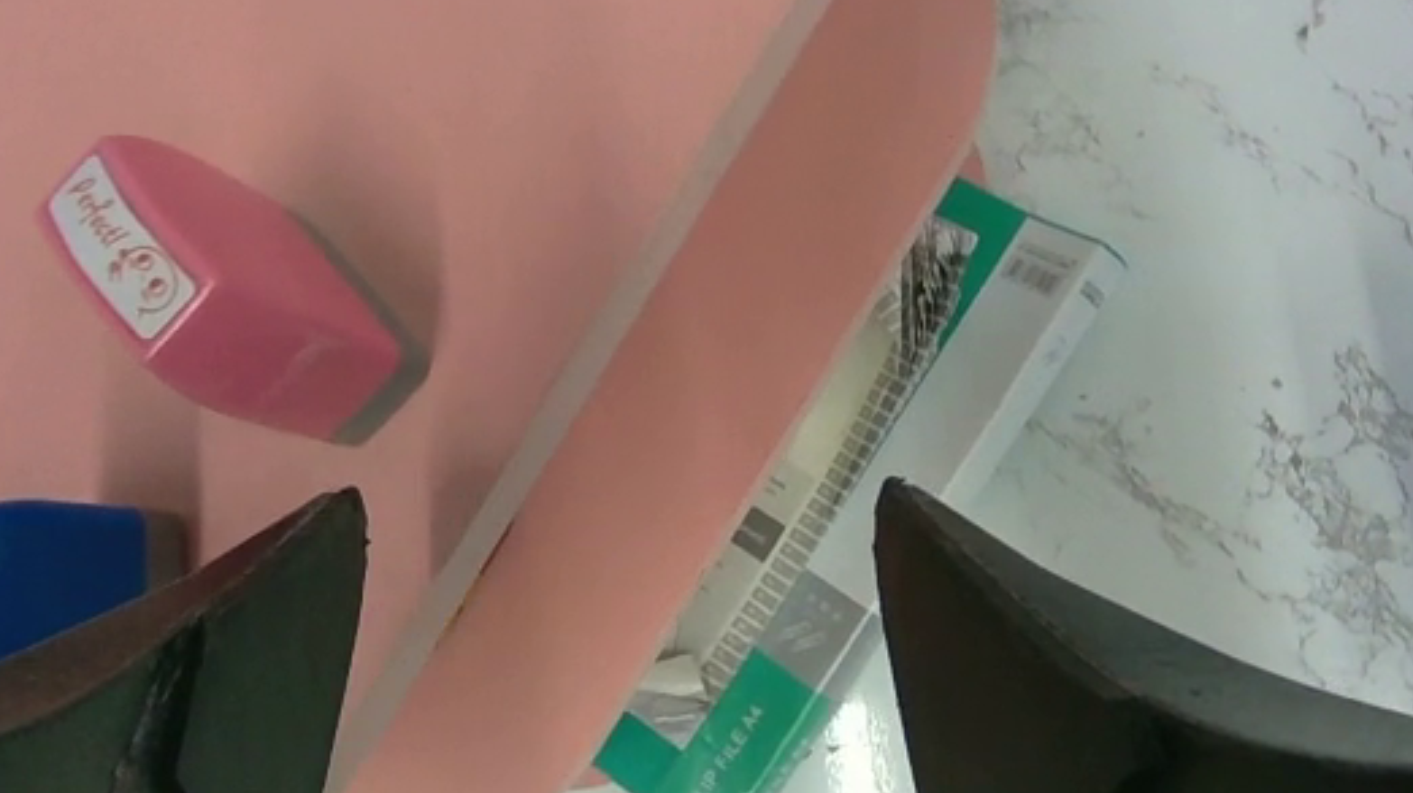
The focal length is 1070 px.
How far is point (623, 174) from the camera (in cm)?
17.7
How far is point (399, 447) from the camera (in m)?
0.180
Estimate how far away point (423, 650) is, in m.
0.183
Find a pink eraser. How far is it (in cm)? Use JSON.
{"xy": [236, 304], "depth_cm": 14.0}
